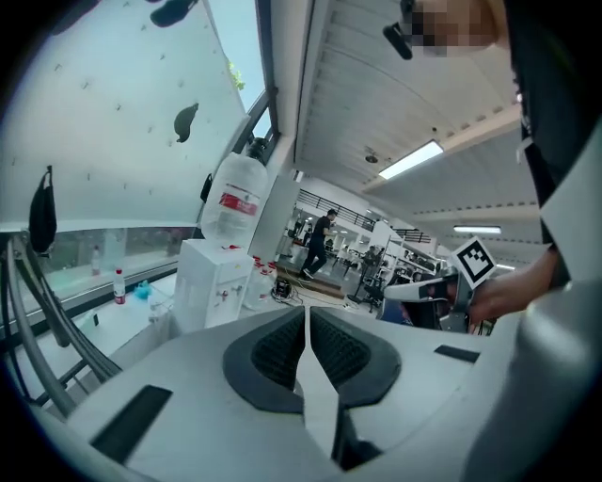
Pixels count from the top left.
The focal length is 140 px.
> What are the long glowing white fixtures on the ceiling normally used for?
They are normally used to light up the room.
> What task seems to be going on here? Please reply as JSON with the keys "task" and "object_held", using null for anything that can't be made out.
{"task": null, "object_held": null}
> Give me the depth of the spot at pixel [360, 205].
5.27 metres
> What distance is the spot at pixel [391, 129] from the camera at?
1.51 metres
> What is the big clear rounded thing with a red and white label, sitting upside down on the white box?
It is a large water jug on top of a water dispenser.
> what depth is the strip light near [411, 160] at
1.50 metres
